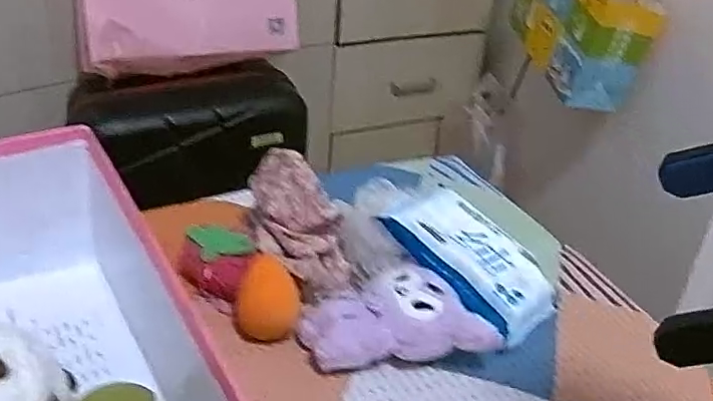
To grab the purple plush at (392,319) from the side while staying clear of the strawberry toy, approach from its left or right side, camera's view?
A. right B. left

A

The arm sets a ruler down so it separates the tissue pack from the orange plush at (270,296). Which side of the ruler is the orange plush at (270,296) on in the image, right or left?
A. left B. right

A

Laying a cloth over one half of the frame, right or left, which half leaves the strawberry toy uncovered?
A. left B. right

B

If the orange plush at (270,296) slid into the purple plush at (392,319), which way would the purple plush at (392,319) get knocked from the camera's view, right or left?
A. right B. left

A

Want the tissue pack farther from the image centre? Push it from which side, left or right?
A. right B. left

B

